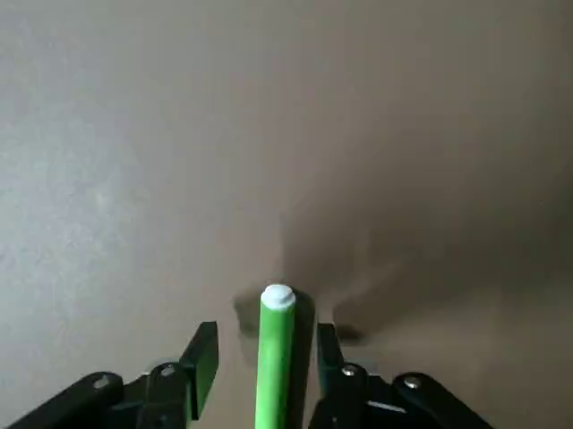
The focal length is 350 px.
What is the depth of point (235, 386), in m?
0.177
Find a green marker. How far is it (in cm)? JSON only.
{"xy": [277, 298], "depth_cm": 14.5}
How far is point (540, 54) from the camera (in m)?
0.119
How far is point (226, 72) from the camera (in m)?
0.131
